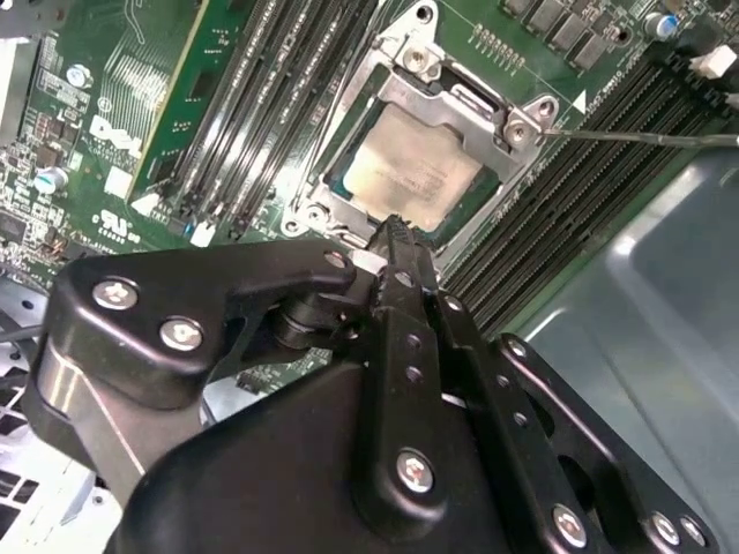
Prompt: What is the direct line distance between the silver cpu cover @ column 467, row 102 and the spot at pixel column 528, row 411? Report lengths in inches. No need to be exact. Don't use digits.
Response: Five inches.

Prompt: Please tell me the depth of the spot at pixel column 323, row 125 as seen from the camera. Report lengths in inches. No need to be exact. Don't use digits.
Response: Seven inches.

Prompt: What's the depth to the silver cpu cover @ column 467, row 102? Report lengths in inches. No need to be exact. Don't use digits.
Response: Six inches.

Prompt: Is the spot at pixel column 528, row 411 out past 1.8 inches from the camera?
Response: Yes.

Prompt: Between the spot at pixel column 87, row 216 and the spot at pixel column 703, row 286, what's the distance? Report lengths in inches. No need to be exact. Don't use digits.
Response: Nine inches.

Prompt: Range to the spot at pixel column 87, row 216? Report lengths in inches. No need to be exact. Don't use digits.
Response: Eight inches.

